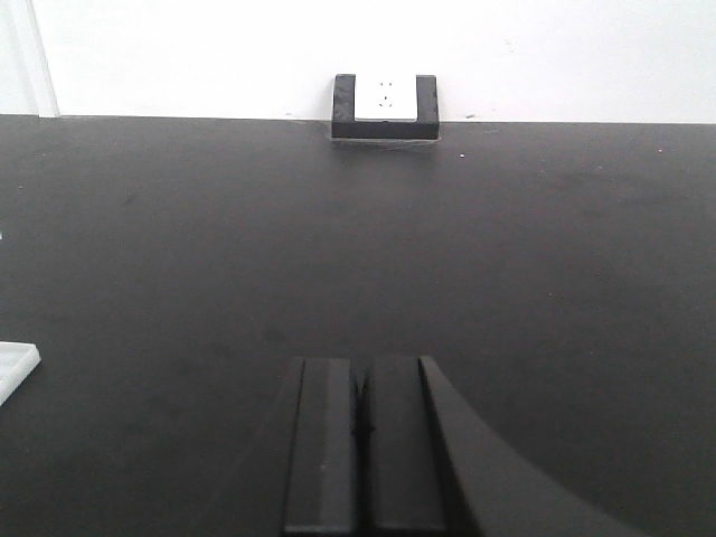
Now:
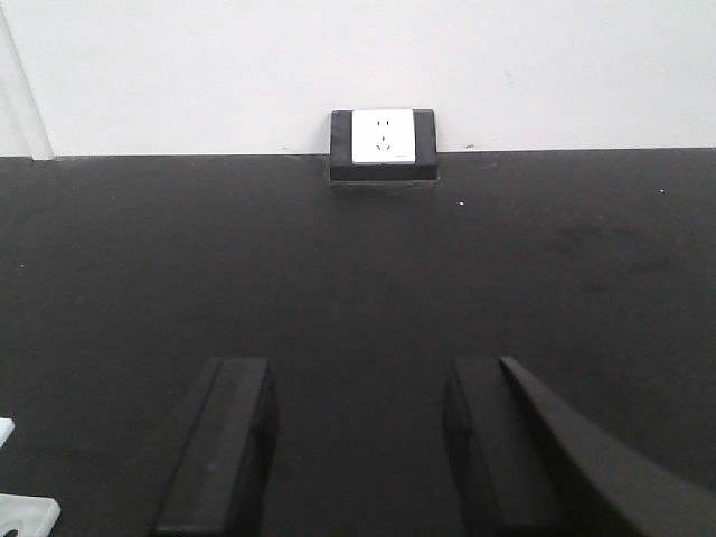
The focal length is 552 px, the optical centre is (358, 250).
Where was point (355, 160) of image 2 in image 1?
[357, 116]
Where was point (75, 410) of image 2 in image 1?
[64, 288]
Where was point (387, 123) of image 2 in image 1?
[390, 84]
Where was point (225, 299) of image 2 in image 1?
[223, 215]
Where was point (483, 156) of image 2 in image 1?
[484, 124]
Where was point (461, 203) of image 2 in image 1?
[462, 155]
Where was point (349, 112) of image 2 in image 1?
[352, 76]
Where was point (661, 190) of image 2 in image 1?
[659, 150]
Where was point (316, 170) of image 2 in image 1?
[318, 131]
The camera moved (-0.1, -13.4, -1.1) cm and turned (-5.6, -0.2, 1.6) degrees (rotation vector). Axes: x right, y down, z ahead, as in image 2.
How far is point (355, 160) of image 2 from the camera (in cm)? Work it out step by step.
In image 1: (357, 116)
Lens distortion: small
With the camera's turn undone = (357, 116) rotated by (5.6, 0.2, -1.6) degrees = (354, 57)
Parallax in y = 57 - 160 = -103 px
Pixels from centre = 57 - 250 = -193 px
Depth = (focal length * move down - pixels from centre * move ahead) / parallax = (552 * (-13.4) - (-193) * (-1.1)) / (-103) = (-7396.8 - 212.3) / (-103) = -7609.1 / (-103) = 73.9 cm
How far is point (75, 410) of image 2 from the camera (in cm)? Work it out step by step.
In image 1: (64, 288)
Lens distortion: small
With the camera's turn undone = (64, 288) rotated by (5.6, 0.2, -1.6) degrees = (68, 242)
Parallax in y = 242 - 410 = -168 px
Pixels from centre = 242 - 250 = -8 px
Depth = (focal length * move down - pixels from centre * move ahead) / parallax = (552 * (-13.4) - (-8) * (-1.1)) / (-168) = (-7396.8 - 8.8) / (-168) = -7405.6 / (-168) = 44.1 cm
